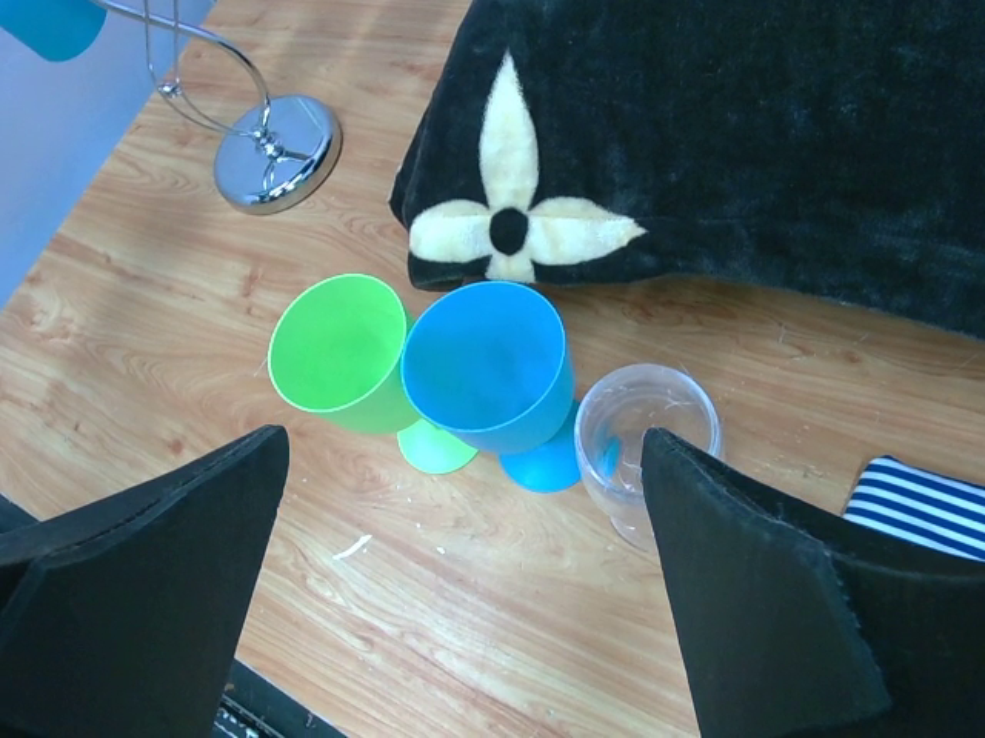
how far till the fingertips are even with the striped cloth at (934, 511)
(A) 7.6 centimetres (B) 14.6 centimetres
(A)

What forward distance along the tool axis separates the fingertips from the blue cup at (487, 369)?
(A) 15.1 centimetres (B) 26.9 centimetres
(A)

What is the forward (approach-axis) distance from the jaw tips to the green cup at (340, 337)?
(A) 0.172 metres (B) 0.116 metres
(A)

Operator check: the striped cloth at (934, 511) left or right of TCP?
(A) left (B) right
(B)

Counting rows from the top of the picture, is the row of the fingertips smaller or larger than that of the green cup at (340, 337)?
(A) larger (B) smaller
(A)

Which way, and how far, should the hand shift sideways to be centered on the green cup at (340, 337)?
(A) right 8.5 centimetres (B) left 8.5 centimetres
(B)

